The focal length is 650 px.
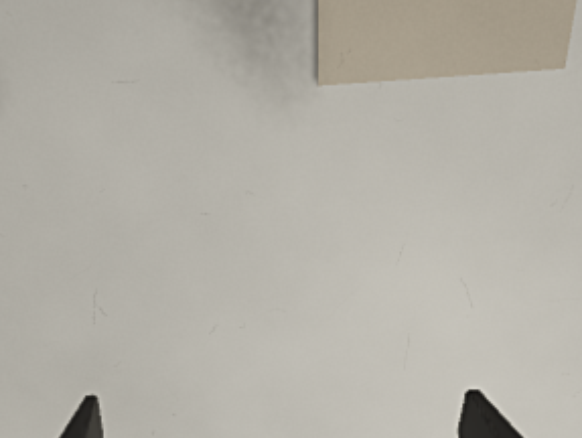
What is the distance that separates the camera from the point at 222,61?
164 mm

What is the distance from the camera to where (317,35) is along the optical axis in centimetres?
16.3

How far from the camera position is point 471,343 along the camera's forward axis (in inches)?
8.21

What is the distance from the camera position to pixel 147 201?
177 millimetres

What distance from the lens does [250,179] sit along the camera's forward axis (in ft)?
0.583

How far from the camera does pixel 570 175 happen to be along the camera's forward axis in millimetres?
187
